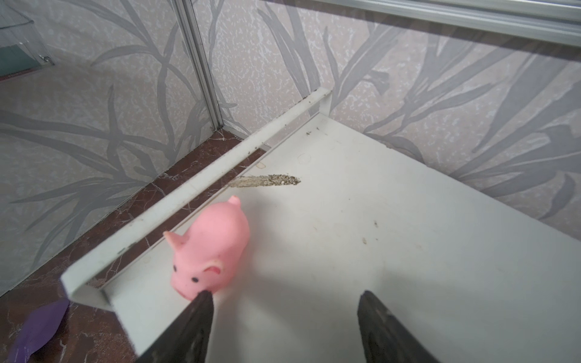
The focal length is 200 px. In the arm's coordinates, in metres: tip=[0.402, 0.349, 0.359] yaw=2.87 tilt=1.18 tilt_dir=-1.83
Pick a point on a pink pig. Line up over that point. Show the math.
Pink pig: at (214, 251)
Spot straight below the gripper: (281, 305)
Offset right in the image ~ -0.030 m
Offset up in the image ~ 0.015 m
Image right, in the arm's axes = (cos(yaw), sin(yaw)) = (cos(2.87), sin(2.87)) = (-0.963, 0.268)
Image up, in the arm's axes = (-sin(yaw), cos(yaw)) = (-0.268, -0.963)
Move = offset right * image right + offset up * image up = -0.030 * (-0.963, 0.268) + 0.015 * (-0.268, -0.963) = (0.025, -0.022) m
New position = tip + move = (0.402, 0.349) + (0.025, -0.022) = (0.427, 0.327) m
Distance to move = sqrt(0.025**2 + (-0.022)**2) = 0.033 m
Lined up before the move (within 0.02 m)? 0.033 >= 0.02, so no
